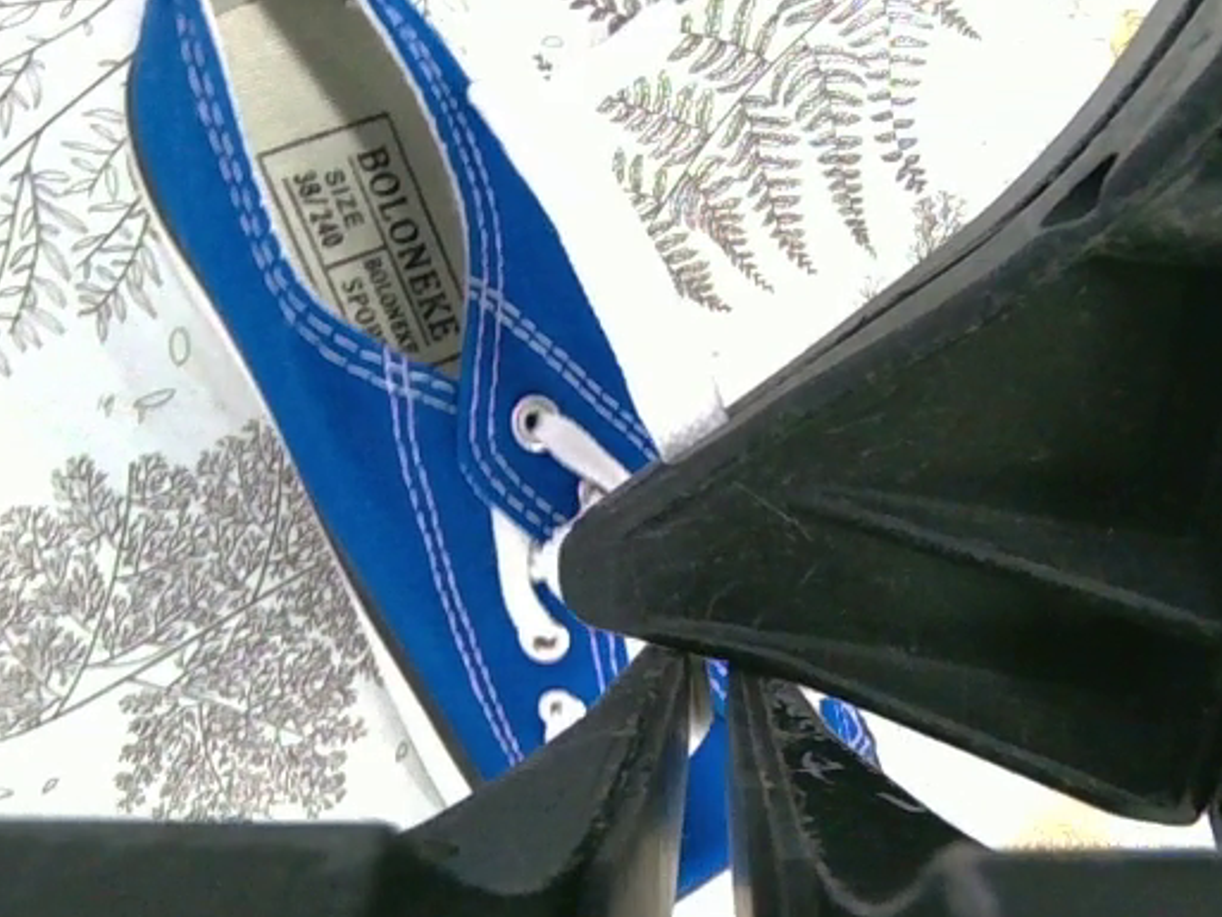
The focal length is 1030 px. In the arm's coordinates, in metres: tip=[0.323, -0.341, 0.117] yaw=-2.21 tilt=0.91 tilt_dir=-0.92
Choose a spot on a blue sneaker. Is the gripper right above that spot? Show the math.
Blue sneaker: pixel (348, 210)
Going straight down, the gripper lands at: (699, 673)
Gap right in the picture ≈ -0.048 m
Gap up in the picture ≈ 0.085 m
Picture right, in the arm's axes = (cos(yaw), sin(yaw)) = (cos(-2.21), sin(-2.21)) = (-0.597, -0.803)
Picture up, in the arm's axes = (-sin(yaw), cos(yaw)) = (0.803, -0.597)
Move = gap right * picture right + gap up * picture up = -0.048 * (-0.597, -0.803) + 0.085 * (0.803, -0.597) = (0.097, -0.012) m
Goal = tip + move = (0.323, -0.341) + (0.097, -0.012) = (0.420, -0.353) m
Distance to move = sqrt(0.097^2 + (-0.012)^2) = 0.098 m
Lined up (within 0.02 m)? 0.098 >= 0.02, so no
